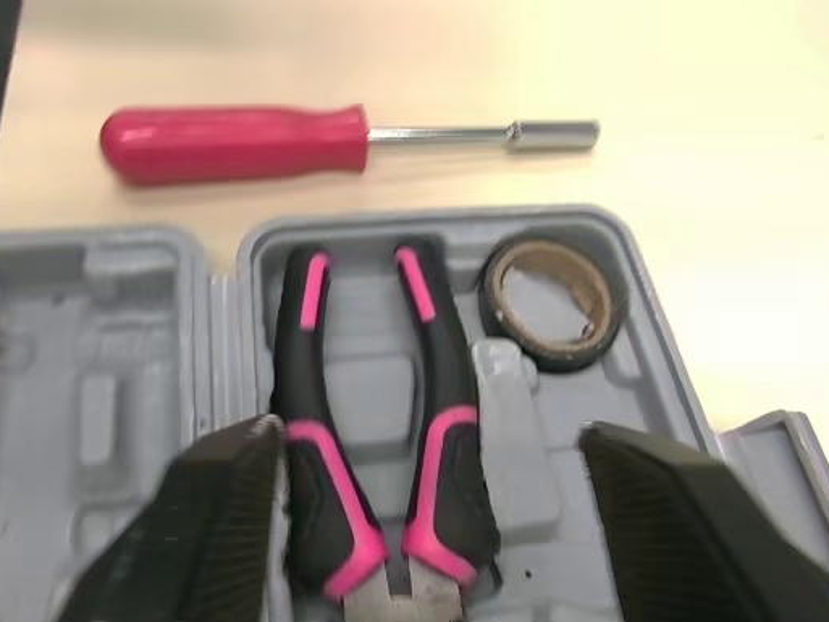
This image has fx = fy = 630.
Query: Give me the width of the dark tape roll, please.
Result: about 4.3 centimeters
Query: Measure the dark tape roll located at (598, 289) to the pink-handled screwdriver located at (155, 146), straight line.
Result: about 14.7 centimeters
